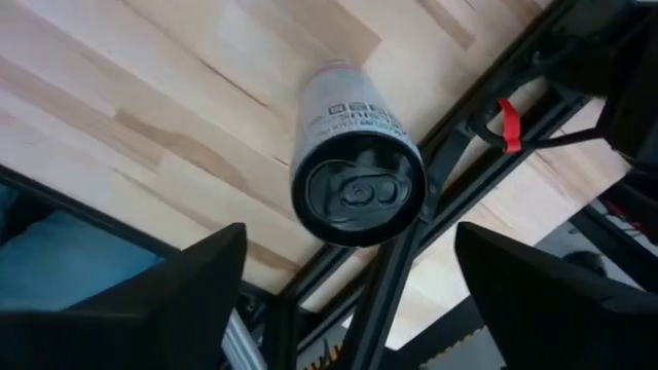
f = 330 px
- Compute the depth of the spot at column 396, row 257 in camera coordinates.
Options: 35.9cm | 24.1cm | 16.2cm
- 24.1cm
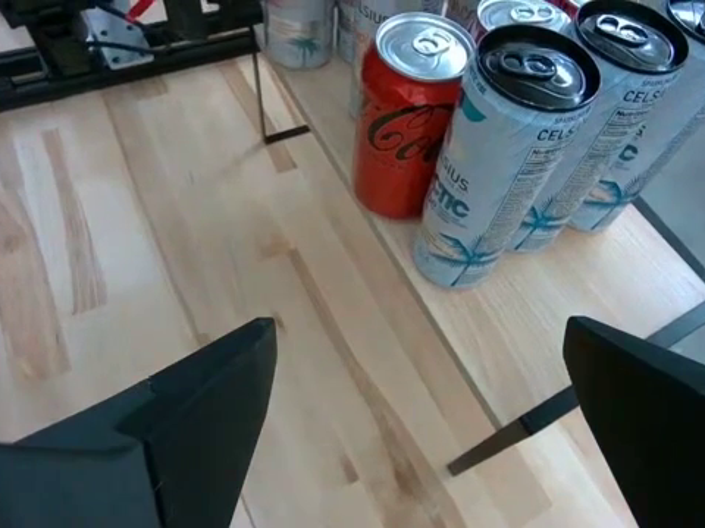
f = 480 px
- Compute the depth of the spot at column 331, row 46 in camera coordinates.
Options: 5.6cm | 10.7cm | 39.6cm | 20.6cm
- 39.6cm
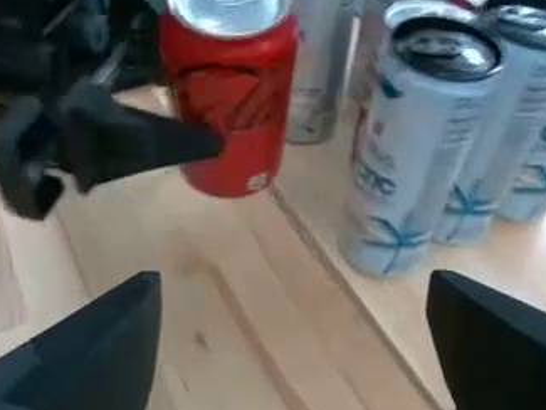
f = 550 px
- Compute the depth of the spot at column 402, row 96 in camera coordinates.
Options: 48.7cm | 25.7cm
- 25.7cm
